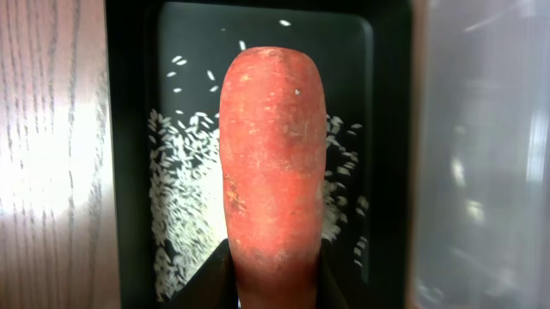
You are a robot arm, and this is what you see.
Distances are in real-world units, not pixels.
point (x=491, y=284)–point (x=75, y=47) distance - 38.8 cm
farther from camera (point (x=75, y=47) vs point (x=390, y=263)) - point (x=390, y=263)
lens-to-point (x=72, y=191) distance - 18.8 cm
